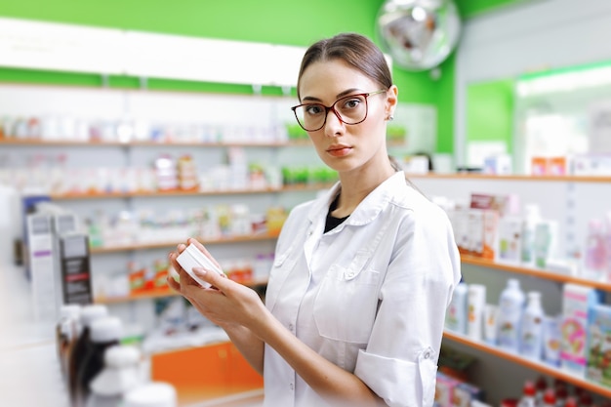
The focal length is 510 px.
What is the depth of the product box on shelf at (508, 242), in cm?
285.4
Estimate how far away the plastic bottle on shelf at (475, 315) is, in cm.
302.5
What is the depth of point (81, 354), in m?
0.931
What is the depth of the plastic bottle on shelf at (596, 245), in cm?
251.6
